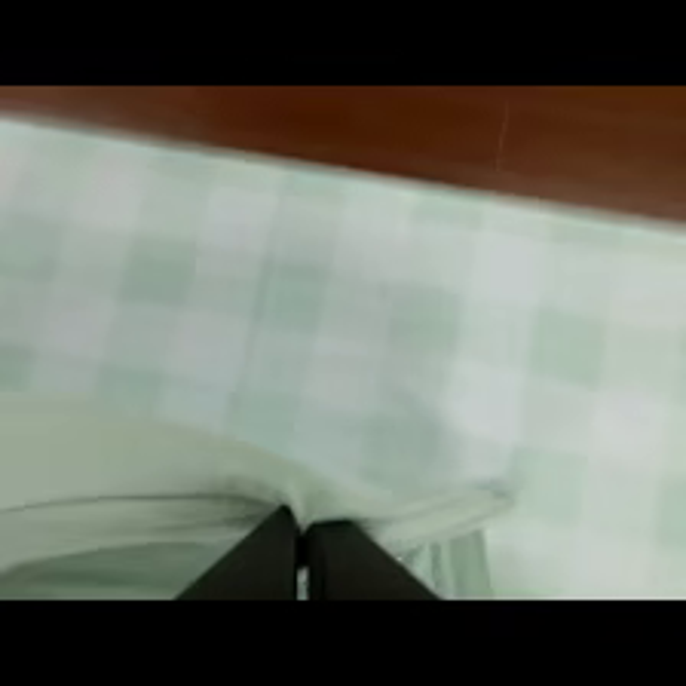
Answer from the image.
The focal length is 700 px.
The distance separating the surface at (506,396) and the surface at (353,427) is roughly 8.7 cm.
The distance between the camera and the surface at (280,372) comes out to 39.7 cm.
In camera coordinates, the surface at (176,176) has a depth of 42.3 cm.
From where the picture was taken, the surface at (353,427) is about 38.9 cm away.
